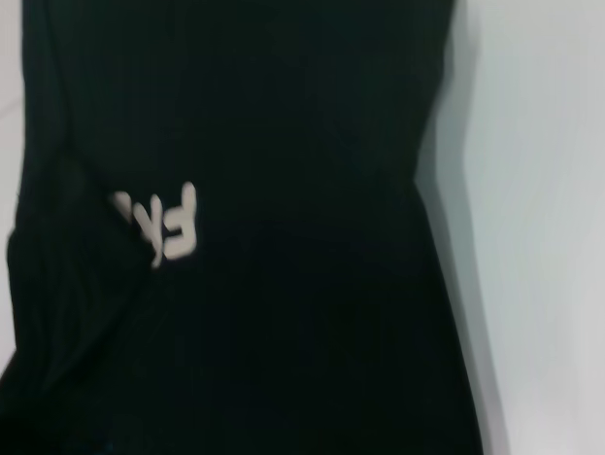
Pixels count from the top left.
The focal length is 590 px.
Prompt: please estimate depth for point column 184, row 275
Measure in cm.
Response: 37.6

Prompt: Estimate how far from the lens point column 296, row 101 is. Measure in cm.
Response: 33.7

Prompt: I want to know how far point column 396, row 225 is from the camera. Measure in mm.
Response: 276

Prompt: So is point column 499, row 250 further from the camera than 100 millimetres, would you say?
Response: Yes

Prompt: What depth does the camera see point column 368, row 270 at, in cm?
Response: 28.3

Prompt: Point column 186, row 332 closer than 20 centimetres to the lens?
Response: No

